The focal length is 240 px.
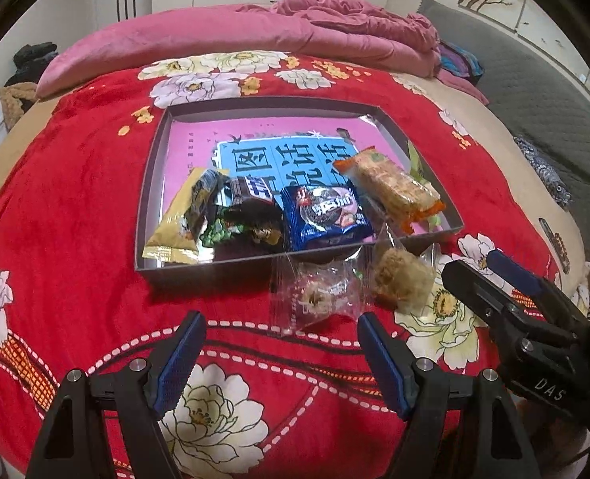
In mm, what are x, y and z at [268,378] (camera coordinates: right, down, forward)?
(-17, 91, 142)

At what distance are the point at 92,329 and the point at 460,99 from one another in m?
1.254

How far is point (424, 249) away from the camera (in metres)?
0.227

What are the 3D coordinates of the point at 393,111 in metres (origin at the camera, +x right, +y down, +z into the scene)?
(0.171, -0.222, 0.359)

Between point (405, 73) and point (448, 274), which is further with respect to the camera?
point (405, 73)

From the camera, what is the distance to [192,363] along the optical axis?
0.288 ft

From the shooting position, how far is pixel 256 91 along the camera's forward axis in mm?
322

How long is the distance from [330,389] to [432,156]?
346 mm

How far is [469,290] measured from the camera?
0.103 metres

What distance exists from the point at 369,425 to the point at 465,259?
0.202 metres

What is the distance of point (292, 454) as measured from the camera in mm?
113

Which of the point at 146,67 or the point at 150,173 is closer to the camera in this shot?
the point at 150,173

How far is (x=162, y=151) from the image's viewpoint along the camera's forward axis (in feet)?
0.728

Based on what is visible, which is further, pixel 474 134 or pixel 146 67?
pixel 474 134

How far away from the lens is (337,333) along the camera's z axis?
168mm

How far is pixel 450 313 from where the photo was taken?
18.8cm

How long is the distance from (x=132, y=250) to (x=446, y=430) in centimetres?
30.9

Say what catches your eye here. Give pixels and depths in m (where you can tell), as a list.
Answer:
- red flower blanket (90, 169): 0.204 m
- big bed (71, 225)
- brown fluffy cake (402, 278): 0.167 m
- black candy bar wrapper (245, 213): 0.161 m
- orange cracker pack (396, 185): 0.191 m
- flat gray box (152, 201): 0.186 m
